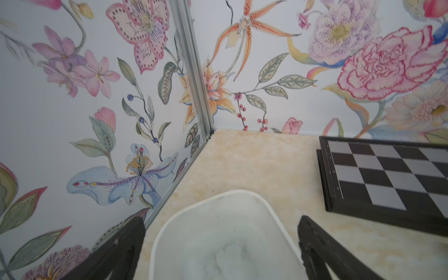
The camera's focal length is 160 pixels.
the white plastic tub at (226, 239) lateral offset relative to the gripper	0.6 centimetres to the right.
the white plastic tub at (226, 239) vert. offset from the tool axis, wrist cam	16.3 centimetres down.
tool tip to the white plastic tub at (226, 239) along axis	9.3 centimetres.
